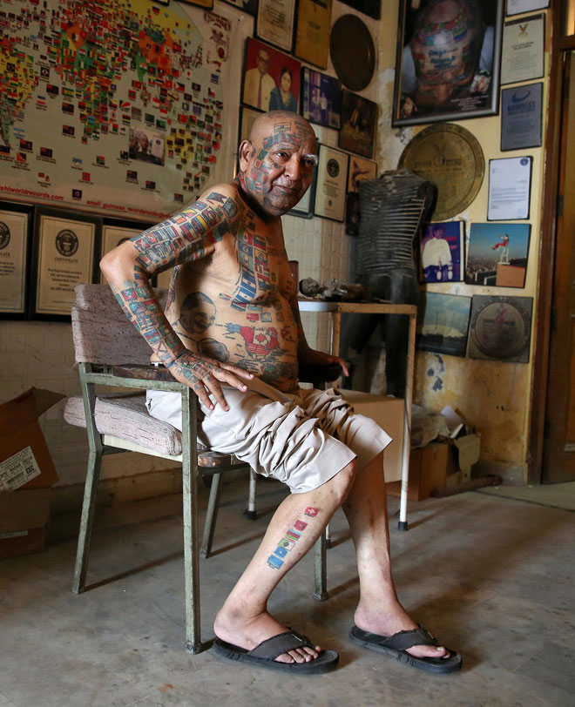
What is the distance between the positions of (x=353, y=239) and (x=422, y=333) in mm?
732

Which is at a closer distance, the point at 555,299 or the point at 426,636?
the point at 426,636

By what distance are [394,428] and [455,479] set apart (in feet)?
3.08

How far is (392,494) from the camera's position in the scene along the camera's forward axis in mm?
3260

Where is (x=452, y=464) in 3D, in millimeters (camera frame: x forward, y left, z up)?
(3523, -878, -591)

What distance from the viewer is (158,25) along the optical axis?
290 cm

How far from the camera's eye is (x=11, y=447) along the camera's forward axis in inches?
84.5

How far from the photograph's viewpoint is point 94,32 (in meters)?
2.66

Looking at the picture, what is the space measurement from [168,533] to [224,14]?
245 cm

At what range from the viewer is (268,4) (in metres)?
3.49

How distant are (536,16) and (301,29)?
132 cm

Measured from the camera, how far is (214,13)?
317cm

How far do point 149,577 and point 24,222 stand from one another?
4.61 feet

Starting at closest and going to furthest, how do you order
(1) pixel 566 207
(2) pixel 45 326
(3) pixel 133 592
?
1. (3) pixel 133 592
2. (2) pixel 45 326
3. (1) pixel 566 207

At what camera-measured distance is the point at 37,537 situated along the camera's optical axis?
2283mm

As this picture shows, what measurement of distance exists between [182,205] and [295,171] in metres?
1.43

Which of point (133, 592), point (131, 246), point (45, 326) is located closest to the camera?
point (131, 246)

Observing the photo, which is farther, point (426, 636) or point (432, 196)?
point (432, 196)

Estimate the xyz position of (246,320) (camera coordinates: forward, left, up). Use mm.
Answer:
(1775, 109, 88)

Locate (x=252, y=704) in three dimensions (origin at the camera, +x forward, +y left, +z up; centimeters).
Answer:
(145, 8, -77)

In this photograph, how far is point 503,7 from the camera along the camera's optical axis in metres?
3.82

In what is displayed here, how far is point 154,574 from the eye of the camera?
217 cm

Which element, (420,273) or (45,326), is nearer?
(45,326)
